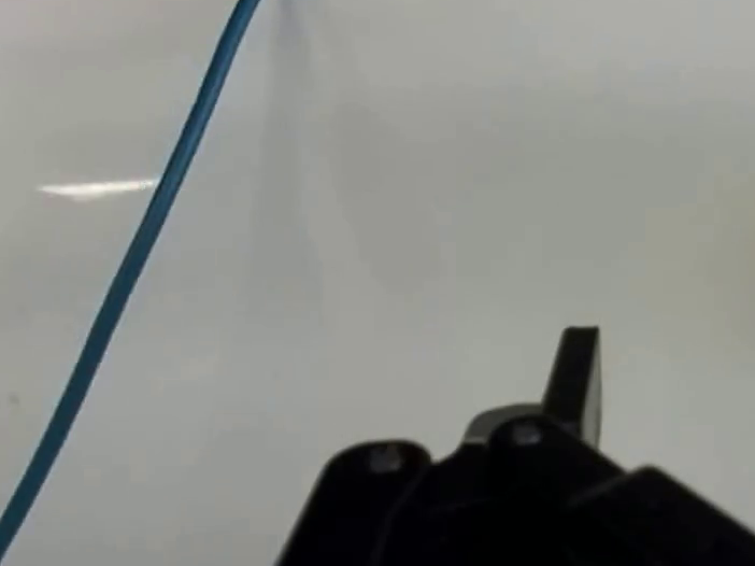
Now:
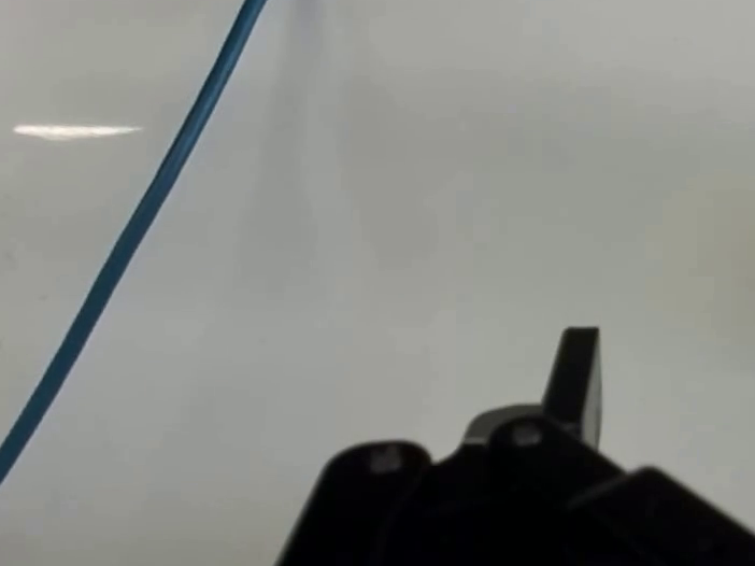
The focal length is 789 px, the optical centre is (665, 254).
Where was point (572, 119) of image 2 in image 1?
[567, 124]
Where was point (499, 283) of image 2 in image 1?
[507, 299]
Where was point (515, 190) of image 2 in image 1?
[515, 202]
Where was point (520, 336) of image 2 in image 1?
[532, 352]
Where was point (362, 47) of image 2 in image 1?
[349, 69]
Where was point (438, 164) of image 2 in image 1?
[434, 181]
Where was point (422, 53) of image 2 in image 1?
[408, 69]
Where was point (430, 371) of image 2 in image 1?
[445, 395]
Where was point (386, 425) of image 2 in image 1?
hidden
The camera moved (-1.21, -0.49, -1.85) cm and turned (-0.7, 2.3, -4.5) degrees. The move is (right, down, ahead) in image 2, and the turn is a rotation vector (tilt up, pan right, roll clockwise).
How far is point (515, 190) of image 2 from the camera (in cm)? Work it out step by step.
Same point in image 1: (515, 202)
Lens distortion: small
With the camera's turn undone = (515, 202) rotated by (0.7, -2.3, 4.5) degrees = (487, 179)
Shift in x = 487 − 515 = -28 px
Pixels from centre = 487 − 665 = -178 px
Depth = (focal length × move right − pixels from centre × move ahead) ÷ shift = (789 × (-1.21) − (-178) × (-1.85)) ÷ (-28) = (-954.69 − 329.3) ÷ (-28) = -1283.99 ÷ (-28) = 45.9 cm
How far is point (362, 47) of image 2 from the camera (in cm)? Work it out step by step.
Same point in image 1: (349, 69)
Lens distortion: small
With the camera's turn undone = (349, 69) rotated by (0.7, -2.3, 4.5) degrees = (327, 30)
Shift in x = 327 − 362 = -35 px
Pixels from centre = 327 − 665 = -338 px
Depth = (focal length × move right − pixels from centre × move ahead) ÷ shift = (789 × (-1.21) − (-338) × (-1.85)) ÷ (-35) = (-954.69 − 625.3) ÷ (-35) = -1579.99 ÷ (-35) = 45.1 cm
